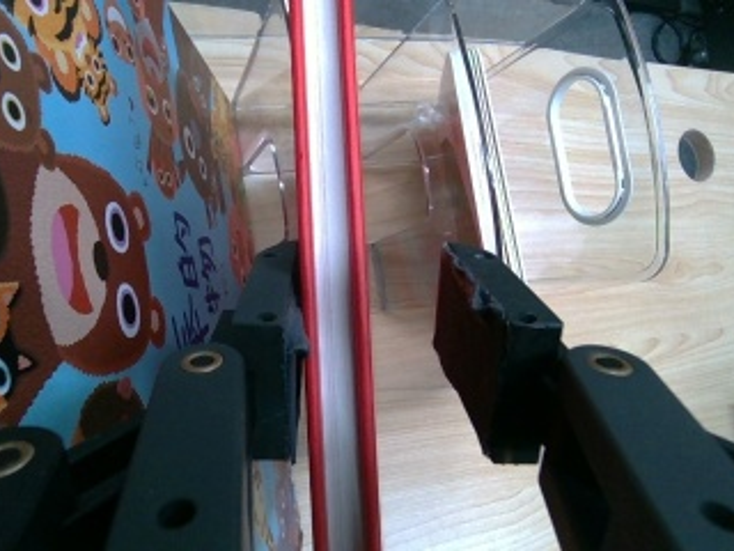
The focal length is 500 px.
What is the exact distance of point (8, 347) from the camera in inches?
2.55

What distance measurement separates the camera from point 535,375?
82 millimetres

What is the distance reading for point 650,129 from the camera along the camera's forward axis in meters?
0.244

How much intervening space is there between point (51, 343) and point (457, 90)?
212mm

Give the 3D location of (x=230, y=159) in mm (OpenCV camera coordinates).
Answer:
(-73, -62, 260)

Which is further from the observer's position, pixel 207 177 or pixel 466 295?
pixel 207 177

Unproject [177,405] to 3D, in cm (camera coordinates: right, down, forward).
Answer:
(-2.3, 1.6, 6.0)

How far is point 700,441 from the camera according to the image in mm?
60

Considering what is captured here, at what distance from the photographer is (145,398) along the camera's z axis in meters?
0.108

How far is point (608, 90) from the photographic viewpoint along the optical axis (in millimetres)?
258

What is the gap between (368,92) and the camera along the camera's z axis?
324 millimetres

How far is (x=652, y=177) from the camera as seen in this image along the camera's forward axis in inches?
9.67

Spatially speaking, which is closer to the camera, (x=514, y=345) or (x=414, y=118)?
(x=514, y=345)

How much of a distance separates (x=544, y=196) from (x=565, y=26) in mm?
118

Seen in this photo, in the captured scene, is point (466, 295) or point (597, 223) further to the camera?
point (597, 223)

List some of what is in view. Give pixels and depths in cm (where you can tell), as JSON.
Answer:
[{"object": "blue book", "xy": [69, 207], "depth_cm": 8.7}, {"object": "clear plastic stand", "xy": [586, 138]}]

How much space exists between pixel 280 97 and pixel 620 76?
16.6cm
